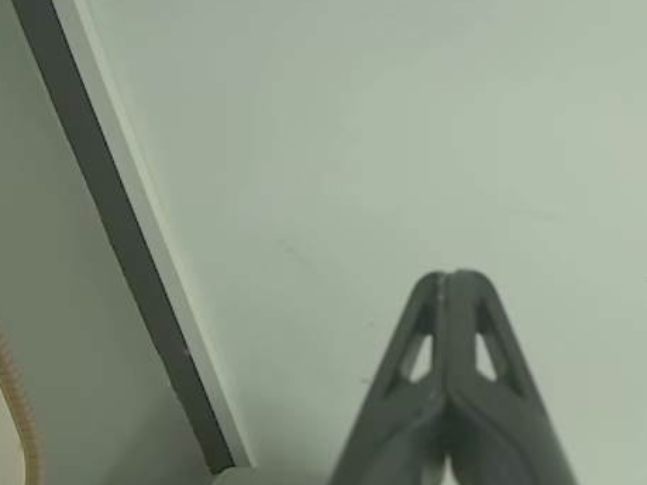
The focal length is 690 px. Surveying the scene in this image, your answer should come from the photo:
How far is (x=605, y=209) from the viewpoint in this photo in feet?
2.02

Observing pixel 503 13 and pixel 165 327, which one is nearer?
pixel 503 13

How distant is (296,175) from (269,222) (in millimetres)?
62

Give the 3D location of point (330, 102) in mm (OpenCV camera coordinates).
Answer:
(9, -131, 652)

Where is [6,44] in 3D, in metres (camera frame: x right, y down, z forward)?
(-0.284, -0.180, 0.679)

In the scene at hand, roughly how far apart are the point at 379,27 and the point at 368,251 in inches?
8.88

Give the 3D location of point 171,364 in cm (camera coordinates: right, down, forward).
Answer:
(-17.7, 14.5, 84.7)

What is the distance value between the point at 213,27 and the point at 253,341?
345 mm

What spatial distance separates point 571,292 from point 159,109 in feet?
1.44

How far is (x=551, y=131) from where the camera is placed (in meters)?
0.61

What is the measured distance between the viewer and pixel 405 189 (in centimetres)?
67.4

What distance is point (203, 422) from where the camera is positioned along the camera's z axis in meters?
0.88

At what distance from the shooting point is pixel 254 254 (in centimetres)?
74.7

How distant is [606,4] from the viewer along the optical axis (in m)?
0.55

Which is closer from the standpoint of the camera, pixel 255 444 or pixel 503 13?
pixel 503 13

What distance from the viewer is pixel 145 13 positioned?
652 mm

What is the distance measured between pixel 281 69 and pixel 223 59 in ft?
0.17

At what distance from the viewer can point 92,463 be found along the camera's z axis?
749mm

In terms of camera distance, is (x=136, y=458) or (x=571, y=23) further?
(x=136, y=458)

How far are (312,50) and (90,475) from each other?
0.49 m

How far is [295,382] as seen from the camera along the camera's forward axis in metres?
0.82
